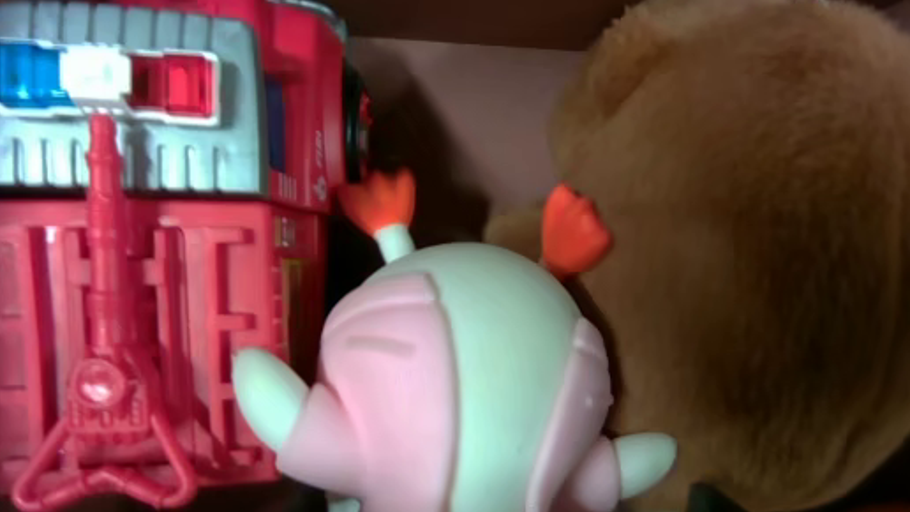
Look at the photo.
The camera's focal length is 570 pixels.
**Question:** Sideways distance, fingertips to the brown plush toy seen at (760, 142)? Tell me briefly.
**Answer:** 40mm to the right, approximately.

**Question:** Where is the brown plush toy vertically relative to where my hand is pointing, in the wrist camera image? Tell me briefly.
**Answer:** Offset is 56mm up.

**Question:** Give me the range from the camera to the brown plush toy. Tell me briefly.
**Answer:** The brown plush toy sits about 88mm away.

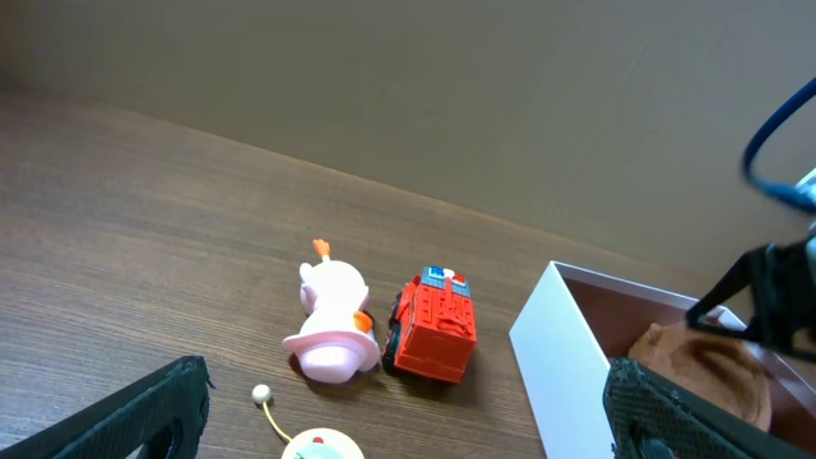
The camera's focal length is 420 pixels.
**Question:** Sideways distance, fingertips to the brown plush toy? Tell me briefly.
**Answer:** 243mm to the right, approximately.

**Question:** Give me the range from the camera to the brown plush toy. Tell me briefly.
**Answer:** The brown plush toy sits about 334mm away.

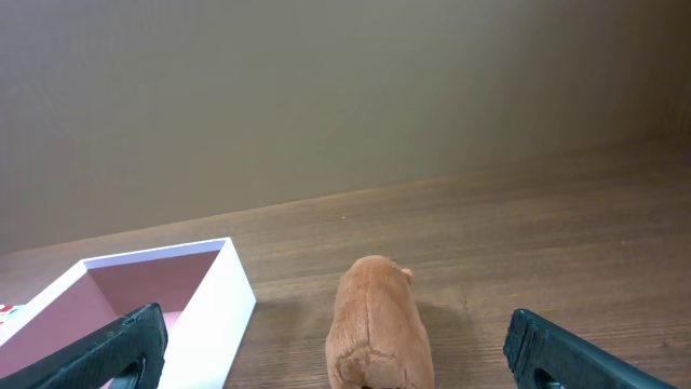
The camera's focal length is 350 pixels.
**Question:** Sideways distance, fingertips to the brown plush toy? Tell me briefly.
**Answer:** 24mm to the right, approximately.

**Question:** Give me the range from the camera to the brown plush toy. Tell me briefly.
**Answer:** The brown plush toy sits about 243mm away.

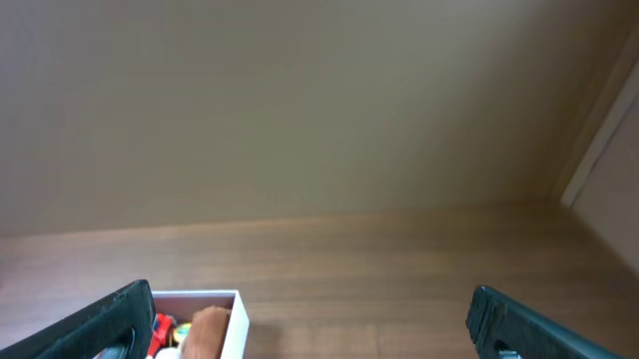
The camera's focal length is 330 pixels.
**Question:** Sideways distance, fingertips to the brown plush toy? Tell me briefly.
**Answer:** 158mm to the left, approximately.

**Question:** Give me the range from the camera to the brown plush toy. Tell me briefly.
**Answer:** The brown plush toy sits about 461mm away.

